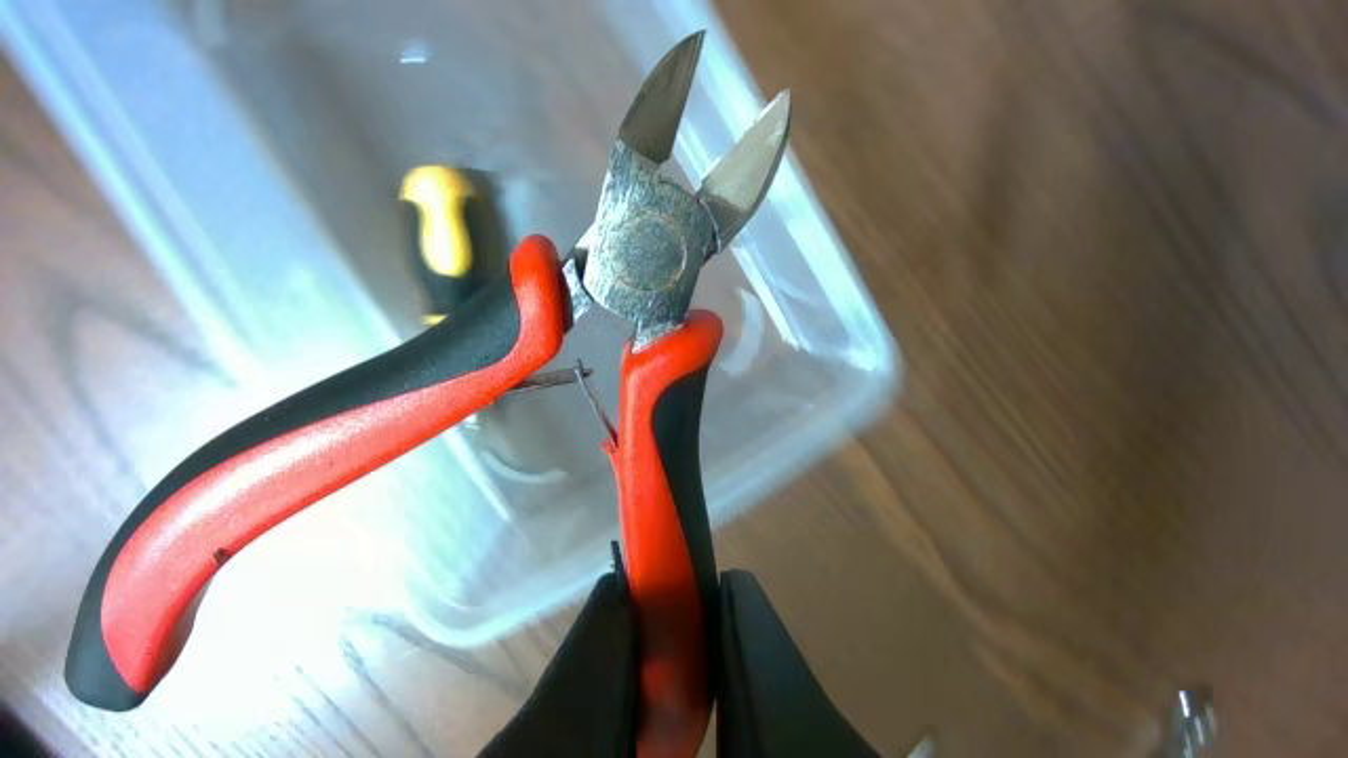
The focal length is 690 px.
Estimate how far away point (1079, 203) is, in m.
0.320
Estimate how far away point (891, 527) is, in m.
0.333
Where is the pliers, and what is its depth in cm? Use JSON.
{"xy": [375, 409], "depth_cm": 8.2}
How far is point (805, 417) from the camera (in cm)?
32.7
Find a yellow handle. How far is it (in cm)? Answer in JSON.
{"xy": [437, 190], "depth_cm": 29.8}
